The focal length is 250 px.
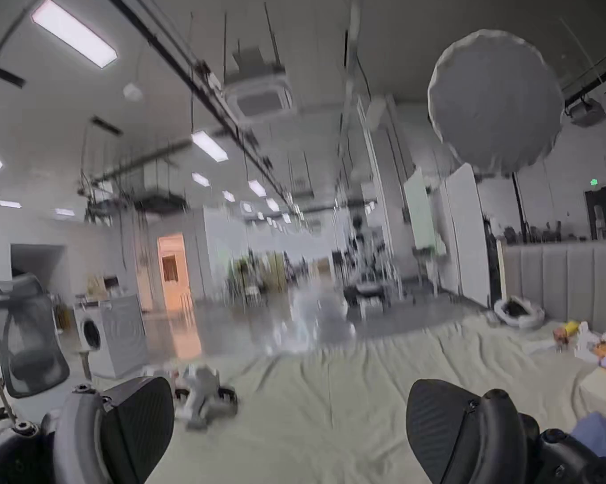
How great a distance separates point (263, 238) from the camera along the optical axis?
27.122ft

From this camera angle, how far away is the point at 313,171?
8225 mm

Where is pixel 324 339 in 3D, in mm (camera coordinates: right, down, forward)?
(267, 1161, 2849)

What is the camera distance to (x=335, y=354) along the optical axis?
40.83 inches

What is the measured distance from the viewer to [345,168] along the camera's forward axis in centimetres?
775.2

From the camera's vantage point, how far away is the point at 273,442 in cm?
48.0

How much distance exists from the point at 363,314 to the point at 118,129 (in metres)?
7.360

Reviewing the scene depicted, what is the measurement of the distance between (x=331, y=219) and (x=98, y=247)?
7.303 meters

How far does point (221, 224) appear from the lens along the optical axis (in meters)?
7.923

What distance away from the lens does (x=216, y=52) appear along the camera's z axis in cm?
404.7

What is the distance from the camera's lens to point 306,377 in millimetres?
852

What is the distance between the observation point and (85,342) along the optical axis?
184.3 centimetres

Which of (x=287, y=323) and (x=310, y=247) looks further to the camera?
(x=310, y=247)

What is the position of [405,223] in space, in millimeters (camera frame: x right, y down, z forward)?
(2534, -489, 5977)

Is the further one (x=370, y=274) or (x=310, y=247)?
(x=310, y=247)

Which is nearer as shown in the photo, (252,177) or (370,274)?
(370,274)

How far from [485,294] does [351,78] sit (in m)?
4.465

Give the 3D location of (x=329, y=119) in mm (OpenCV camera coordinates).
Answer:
(824, -3731, 7115)

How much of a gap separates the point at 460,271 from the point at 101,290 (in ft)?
15.173

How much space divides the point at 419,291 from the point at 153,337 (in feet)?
16.777

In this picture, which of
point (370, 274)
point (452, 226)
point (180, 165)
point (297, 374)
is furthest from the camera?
point (180, 165)

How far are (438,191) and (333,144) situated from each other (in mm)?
5103

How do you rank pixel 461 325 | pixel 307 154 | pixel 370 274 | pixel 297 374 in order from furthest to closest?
pixel 307 154
pixel 370 274
pixel 461 325
pixel 297 374
